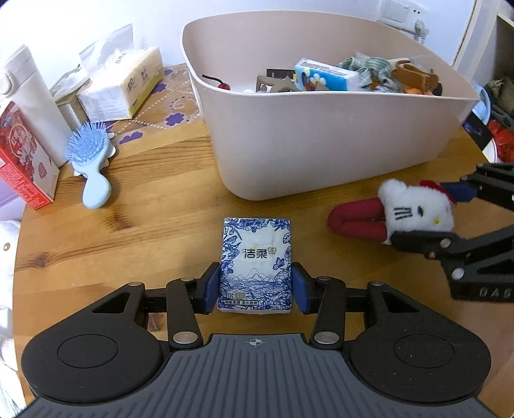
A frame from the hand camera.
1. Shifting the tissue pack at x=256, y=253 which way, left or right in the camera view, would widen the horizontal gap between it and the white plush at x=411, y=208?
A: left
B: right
A
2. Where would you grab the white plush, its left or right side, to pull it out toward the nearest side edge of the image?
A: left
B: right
B
